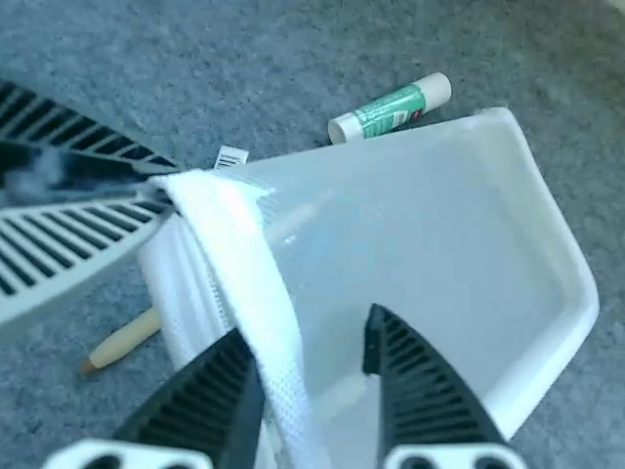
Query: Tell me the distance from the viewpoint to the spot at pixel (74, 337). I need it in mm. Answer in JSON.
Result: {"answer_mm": 203}
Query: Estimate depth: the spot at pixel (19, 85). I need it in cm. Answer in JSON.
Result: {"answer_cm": 10.4}
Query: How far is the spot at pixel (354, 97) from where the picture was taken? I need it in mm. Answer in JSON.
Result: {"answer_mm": 284}
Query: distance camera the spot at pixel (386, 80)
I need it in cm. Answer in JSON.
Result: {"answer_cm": 29.4}
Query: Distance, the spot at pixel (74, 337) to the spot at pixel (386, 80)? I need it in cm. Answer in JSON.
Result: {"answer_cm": 23.4}
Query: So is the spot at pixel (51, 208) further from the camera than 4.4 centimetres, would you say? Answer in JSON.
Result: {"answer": true}
